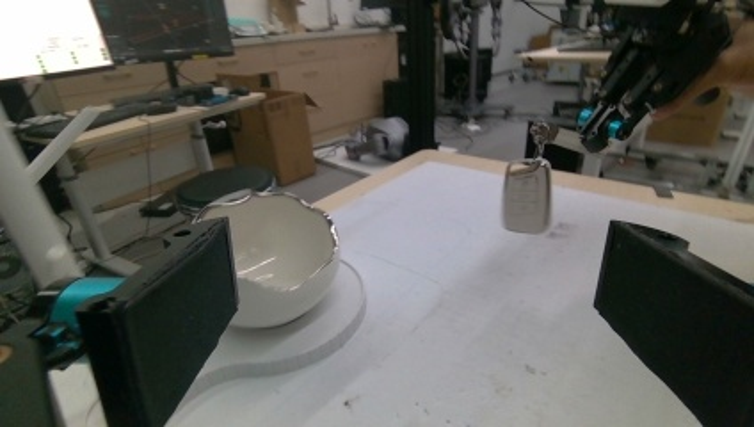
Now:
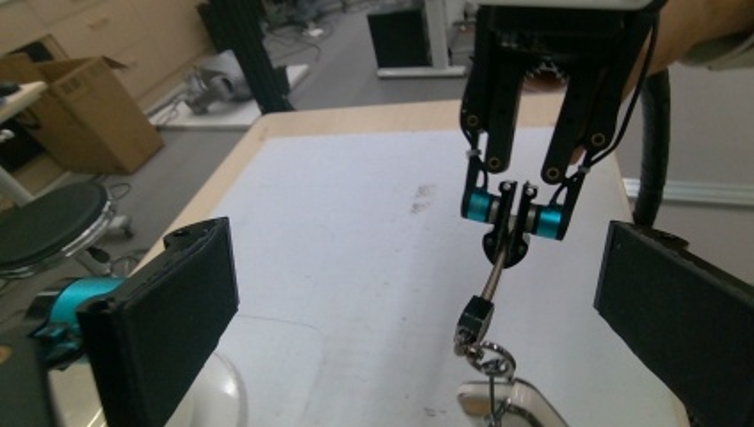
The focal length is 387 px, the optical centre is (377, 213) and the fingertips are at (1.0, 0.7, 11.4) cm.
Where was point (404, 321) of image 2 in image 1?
[521, 303]
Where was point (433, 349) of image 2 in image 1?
[543, 328]
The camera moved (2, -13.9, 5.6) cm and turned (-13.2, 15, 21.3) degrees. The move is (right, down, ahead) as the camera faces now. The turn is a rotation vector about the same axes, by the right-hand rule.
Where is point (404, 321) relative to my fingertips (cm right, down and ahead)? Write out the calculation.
Match in image 1: (521, 303)
Lens distortion: small
With the camera's turn undone = (521, 303) rotated by (13.2, -15, -21.3) degrees = (419, 175)
Shift in y = 175 - 321 = -146 px
Pixels from centre = 175 - 213 = -38 px
Depth = (focal length * move down - pixels from centre * move ahead) / shift = (387 * (-13.9) - (-38) * 5.6) / (-146) = (-5379.3 - (-212.8)) / (-146) = -5166.5 / (-146) = 35.4 cm
Right of the camera = (x - centre x) * depth / focal length = (404 - 377) * 35.4 / 387 = 2.5 cm
Down from the camera = (y - centre y) * depth / focal length = (321 - 213) * 35.4 / 387 = 9.9 cm
From the fingertips = (right, down, depth) - fingertips = (2.5, 9.9, 35.4) - (1.0, 0.7, 11.4) = (1.5, 9.2, 24.0) cm
Between the fingers? no
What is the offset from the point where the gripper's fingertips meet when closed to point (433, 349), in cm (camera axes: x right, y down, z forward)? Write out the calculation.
Match in image 1: (543, 328)
Lens distortion: small
With the camera's turn undone = (543, 328) rotated by (13.2, -15, -21.3) degrees = (443, 189)
Shift in y = 189 - 349 = -160 px
Pixels from centre = 189 - 213 = -24 px
Depth = (focal length * move down - pixels from centre * move ahead) / shift = (387 * (-13.9) - (-24) * 5.6) / (-160) = (-5379.3 - (-134.4)) / (-160) = -5244.9 / (-160) = 32.8 cm
Right of the camera = (x - centre x) * depth / focal length = (433 - 377) * 32.8 / 387 = 4.7 cm
Down from the camera = (y - centre y) * depth / focal length = (349 - 213) * 32.8 / 387 = 11.5 cm
From the fingertips = (right, down, depth) - fingertips = (4.7, 11.5, 32.8) - (1.0, 0.7, 11.4) = (3.7, 10.8, 21.4) cm
Between the fingers? no
